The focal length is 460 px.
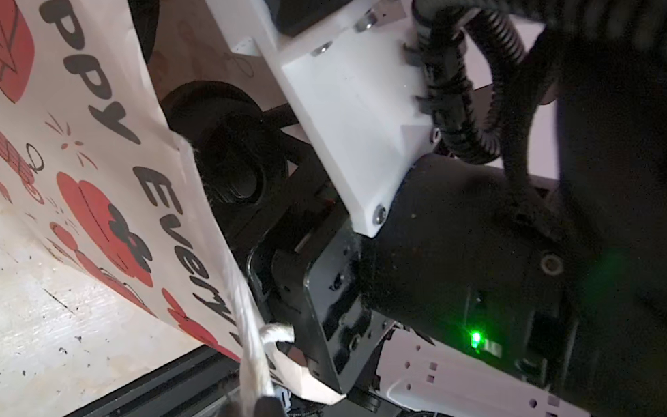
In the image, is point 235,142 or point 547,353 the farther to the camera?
point 235,142

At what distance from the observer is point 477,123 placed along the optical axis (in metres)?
0.14

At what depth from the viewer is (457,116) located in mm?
134

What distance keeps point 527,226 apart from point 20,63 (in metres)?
0.16

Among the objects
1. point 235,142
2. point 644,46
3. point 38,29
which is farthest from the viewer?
point 235,142

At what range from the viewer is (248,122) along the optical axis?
0.715ft

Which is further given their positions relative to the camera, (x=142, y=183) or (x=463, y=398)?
(x=463, y=398)

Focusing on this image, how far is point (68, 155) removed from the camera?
143 mm

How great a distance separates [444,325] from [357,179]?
0.157 feet

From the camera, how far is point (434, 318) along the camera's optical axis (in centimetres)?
14.8

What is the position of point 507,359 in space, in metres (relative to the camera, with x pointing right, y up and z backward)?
(0.045, -0.037, -0.140)

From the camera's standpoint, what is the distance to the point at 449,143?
0.470 feet

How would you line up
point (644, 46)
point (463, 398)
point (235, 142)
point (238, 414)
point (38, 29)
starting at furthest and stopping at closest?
point (463, 398)
point (235, 142)
point (38, 29)
point (238, 414)
point (644, 46)

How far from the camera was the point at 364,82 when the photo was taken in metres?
0.13

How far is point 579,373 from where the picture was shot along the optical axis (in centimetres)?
13.0

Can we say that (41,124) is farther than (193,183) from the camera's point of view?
Yes

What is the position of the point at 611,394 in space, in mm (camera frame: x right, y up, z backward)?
(64, -41, -129)

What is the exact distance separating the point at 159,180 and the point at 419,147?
0.275ft

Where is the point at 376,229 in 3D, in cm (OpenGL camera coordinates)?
(1.2, -0.5, -14.9)

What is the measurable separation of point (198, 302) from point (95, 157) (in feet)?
0.18

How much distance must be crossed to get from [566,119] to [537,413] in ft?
1.19

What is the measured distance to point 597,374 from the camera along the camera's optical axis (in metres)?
0.13

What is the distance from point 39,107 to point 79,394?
307 millimetres
